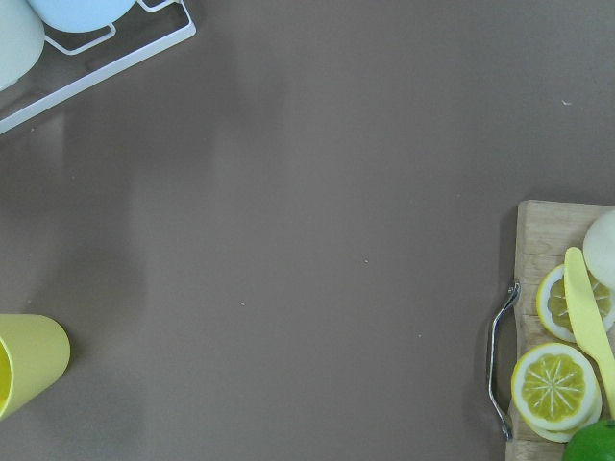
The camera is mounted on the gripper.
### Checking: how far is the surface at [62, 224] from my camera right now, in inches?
13.9 in or so.

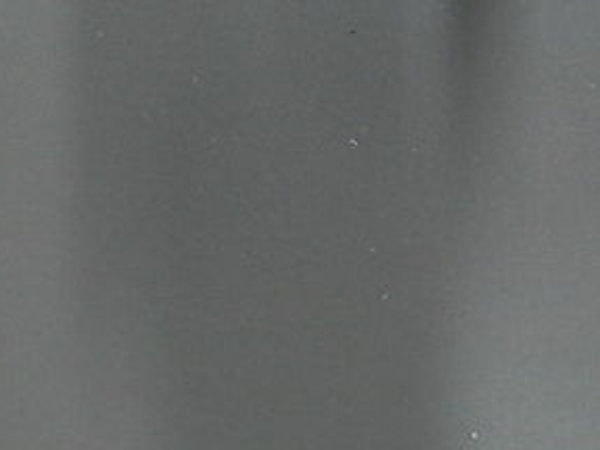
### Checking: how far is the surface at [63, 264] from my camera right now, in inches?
13.1 in or so.

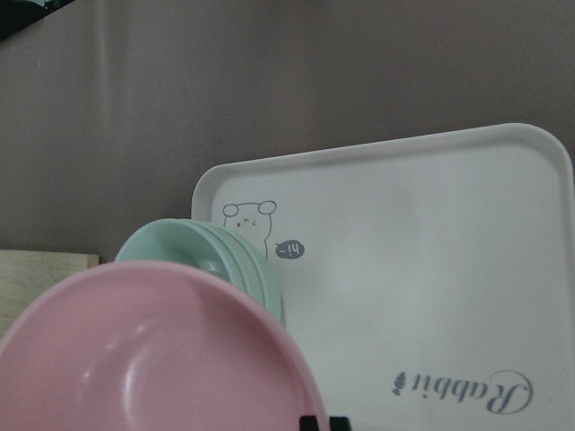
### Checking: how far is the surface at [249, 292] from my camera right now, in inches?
10.8 in or so.

